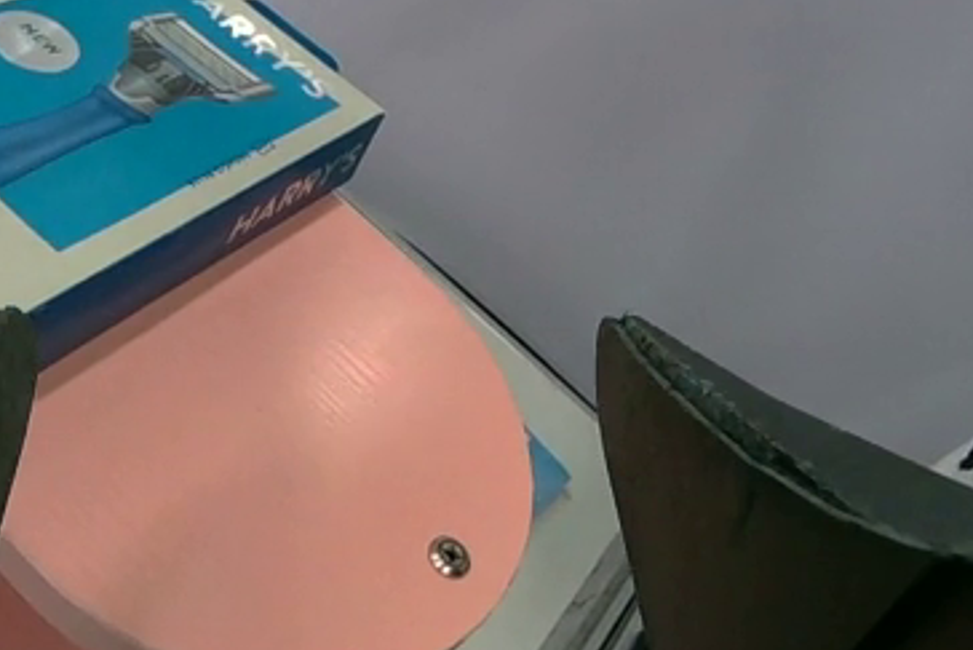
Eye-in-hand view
Query: gap between jaw tips and the razor box near 46,143? (in centimetres) Digits only.
Result: 16.9
